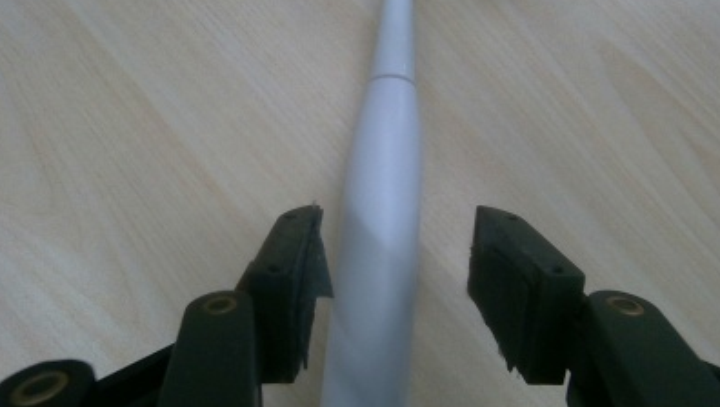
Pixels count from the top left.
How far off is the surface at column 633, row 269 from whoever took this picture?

143 millimetres

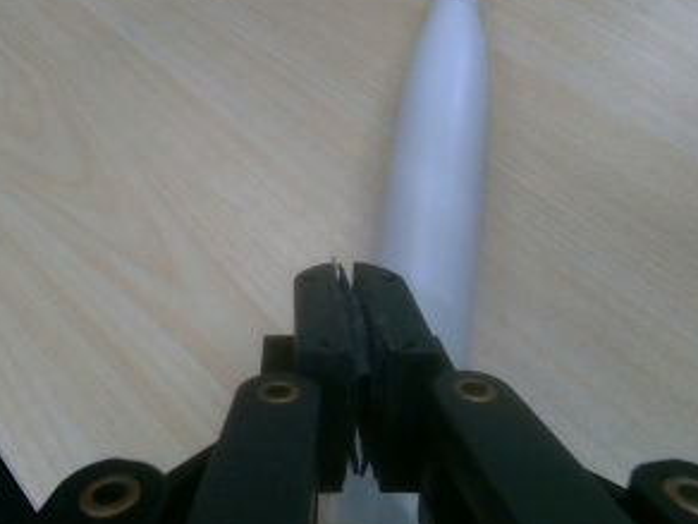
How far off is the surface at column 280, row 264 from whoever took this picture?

147 millimetres

